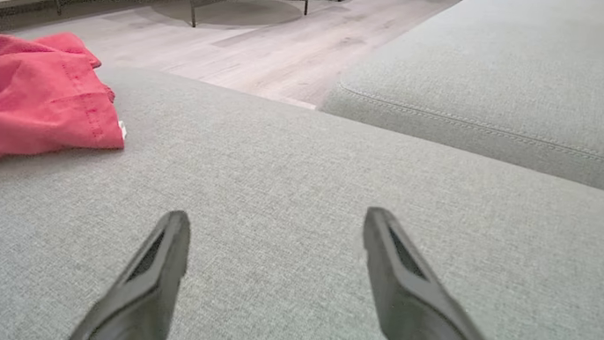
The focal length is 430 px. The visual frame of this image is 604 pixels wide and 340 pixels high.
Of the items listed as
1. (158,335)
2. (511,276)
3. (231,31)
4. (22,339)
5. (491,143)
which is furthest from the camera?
(231,31)

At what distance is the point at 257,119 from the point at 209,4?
2327mm

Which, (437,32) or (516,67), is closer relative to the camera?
(516,67)

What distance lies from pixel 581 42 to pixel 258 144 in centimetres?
62.2

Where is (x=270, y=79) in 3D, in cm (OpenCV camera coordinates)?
(-10.6, -30.7, 147.6)

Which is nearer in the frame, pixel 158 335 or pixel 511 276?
pixel 158 335

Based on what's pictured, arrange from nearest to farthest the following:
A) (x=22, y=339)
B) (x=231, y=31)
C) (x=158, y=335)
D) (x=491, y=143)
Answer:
(x=158, y=335)
(x=22, y=339)
(x=491, y=143)
(x=231, y=31)

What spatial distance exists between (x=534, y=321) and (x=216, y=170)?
19.7 centimetres

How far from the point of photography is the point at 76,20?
2.04 m

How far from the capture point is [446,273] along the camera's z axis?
8.78 inches

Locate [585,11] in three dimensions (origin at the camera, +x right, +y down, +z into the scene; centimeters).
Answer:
(58.8, -32.9, 92.7)

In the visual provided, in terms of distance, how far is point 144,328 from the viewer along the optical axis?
0.271ft

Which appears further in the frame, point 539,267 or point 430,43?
point 430,43

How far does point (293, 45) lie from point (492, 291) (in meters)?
1.74

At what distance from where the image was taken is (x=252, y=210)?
0.844ft

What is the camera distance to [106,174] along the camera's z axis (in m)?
0.28

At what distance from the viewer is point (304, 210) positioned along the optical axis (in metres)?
0.26

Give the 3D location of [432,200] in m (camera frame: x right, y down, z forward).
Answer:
(0.081, 0.019, 0.281)

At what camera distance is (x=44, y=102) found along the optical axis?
0.29m

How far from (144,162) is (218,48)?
155.6 cm

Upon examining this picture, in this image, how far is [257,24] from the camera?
6.941 ft

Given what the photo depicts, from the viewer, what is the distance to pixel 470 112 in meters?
0.52

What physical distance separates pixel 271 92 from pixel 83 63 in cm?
108.2
